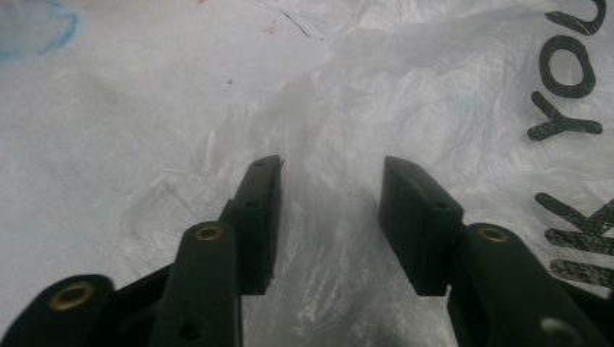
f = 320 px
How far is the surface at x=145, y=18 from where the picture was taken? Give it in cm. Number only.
16
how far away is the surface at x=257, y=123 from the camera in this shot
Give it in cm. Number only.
13
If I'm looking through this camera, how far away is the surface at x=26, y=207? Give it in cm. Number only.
11
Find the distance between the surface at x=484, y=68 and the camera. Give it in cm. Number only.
14
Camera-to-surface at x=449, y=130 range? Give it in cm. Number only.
12
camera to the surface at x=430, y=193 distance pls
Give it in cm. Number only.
7
